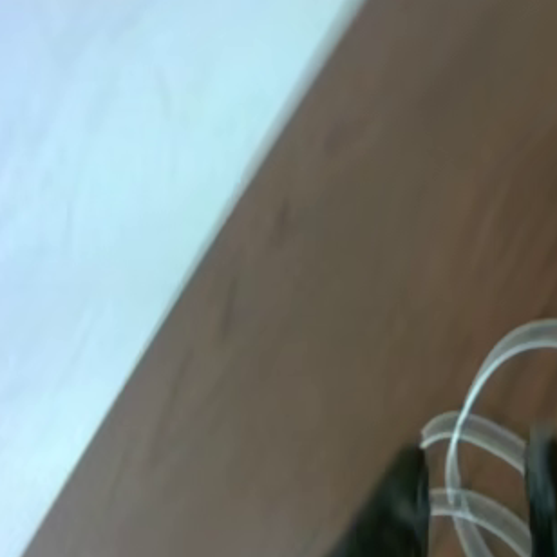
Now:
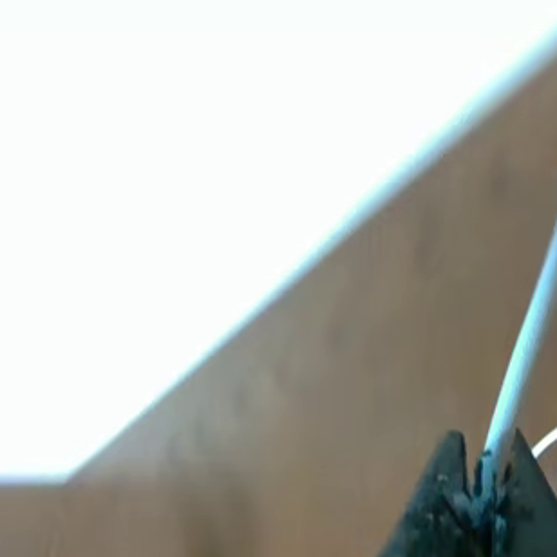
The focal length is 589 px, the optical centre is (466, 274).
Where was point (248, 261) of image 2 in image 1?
[57, 417]
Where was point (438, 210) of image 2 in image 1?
[244, 285]
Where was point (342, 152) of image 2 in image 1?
[140, 259]
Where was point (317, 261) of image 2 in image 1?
[136, 393]
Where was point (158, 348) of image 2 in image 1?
out of view
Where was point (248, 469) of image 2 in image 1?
out of view
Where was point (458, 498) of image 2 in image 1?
on the gripper
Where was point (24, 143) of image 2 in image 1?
out of view
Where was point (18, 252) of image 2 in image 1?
out of view
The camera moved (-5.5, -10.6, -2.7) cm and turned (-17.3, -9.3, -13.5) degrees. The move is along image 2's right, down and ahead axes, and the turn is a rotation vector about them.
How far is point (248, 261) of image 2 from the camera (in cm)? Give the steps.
Match in image 1: (57, 417)
Lens distortion: small
With the camera's turn undone = (57, 417) rotated by (17.3, 9.3, 13.5) degrees = (187, 154)
Shift in y = 154 − 261 = -107 px
Pixels from centre = 154 − 274 = -120 px
Depth = (focal length × move down − pixels from centre × move ahead) / shift = (589 × (-10.6) − (-120) × (-2.7)) / (-107) = (-6243.4 − 324) / (-107) = -6567.4 / (-107) = 61.4 cm
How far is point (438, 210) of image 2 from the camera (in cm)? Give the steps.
Match in image 1: (244, 285)
Lens distortion: small
With the camera's turn undone = (244, 285) rotated by (17.3, 9.3, 13.5) degrees = (364, 65)
Shift in y = 65 − 210 = -145 px
Pixels from centre = 65 − 274 = -209 px
Depth = (focal length × move down − pixels from centre × move ahead) / shift = (589 × (-10.6) − (-209) × (-2.7)) / (-145) = (-6243.4 − 564.3) / (-145) = -6807.7 / (-145) = 46.9 cm
